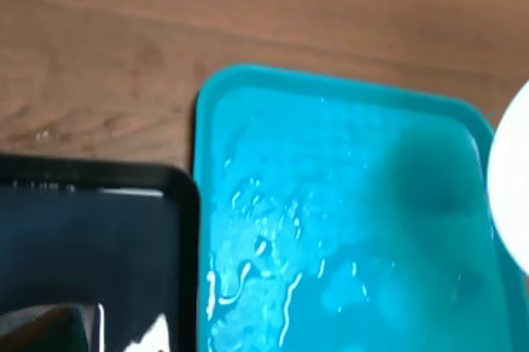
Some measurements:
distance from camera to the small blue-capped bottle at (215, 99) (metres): small blue-capped bottle not found
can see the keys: no
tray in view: yes
